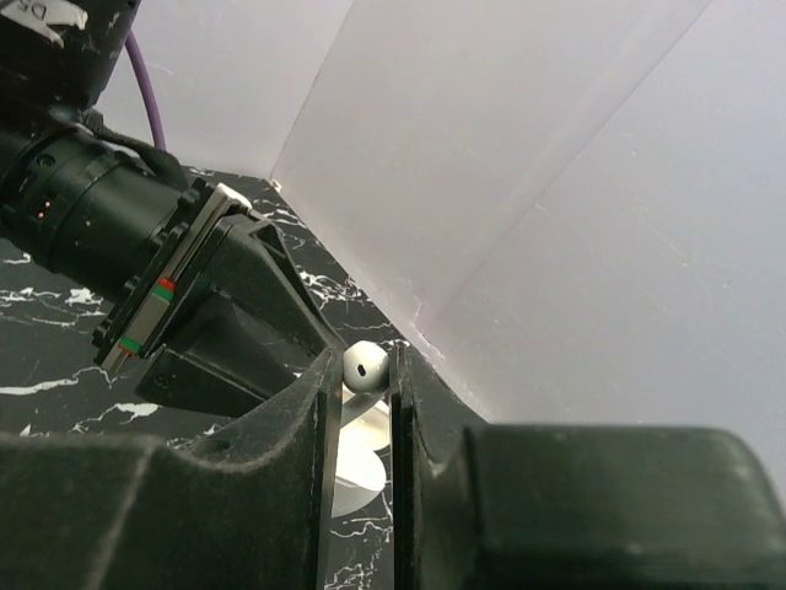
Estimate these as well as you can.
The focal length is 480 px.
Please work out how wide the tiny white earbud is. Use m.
0.014
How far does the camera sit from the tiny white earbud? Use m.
0.146
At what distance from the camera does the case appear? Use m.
0.178
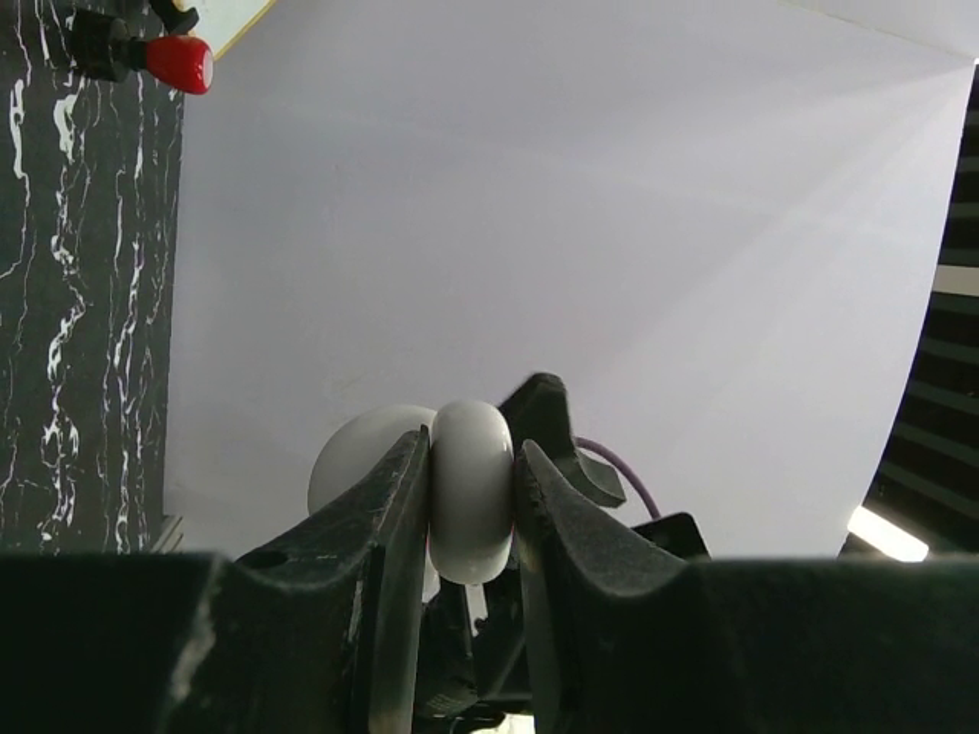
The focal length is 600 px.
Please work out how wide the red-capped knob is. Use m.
0.042
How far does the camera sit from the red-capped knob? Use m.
0.387
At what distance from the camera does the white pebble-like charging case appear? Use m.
0.129
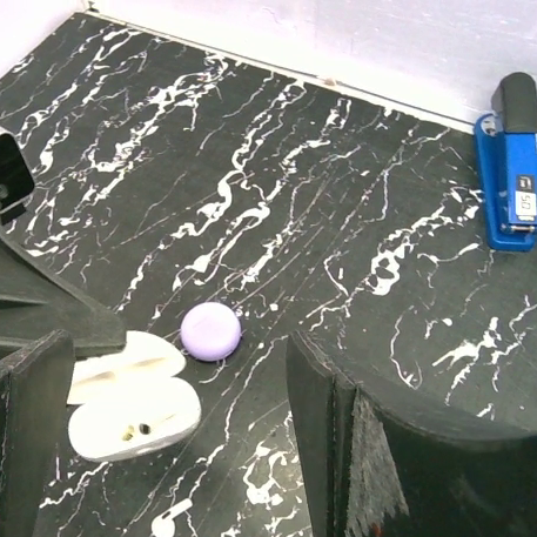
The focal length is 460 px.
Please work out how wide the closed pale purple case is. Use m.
0.051
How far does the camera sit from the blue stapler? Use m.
0.368
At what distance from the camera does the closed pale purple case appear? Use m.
0.372
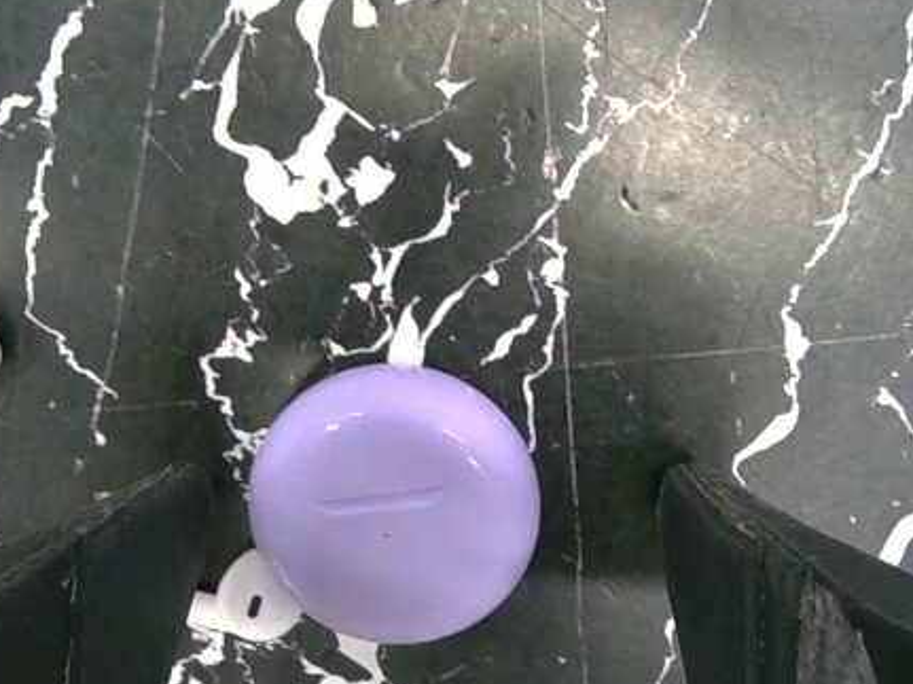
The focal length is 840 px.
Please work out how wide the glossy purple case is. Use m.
0.048
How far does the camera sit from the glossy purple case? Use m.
0.133
